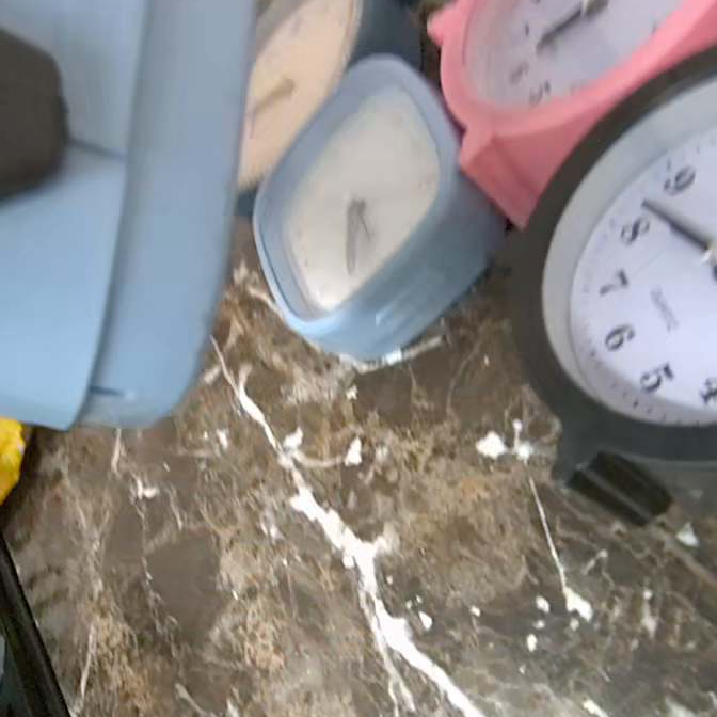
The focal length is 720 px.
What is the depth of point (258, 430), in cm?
33.4
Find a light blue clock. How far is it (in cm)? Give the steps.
Location: (377, 232)
Edge pixels: (291, 326), (452, 125)
Size in pixels = √((452 − 291)² + (326 − 125)²) = 258 px
Actual size ≈ 8.9 cm
Distance = focal length × actual size / size in pixels = 720 × 8.9 / 258 = 24.8 cm
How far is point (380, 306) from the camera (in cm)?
25.6
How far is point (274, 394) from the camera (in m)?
0.33
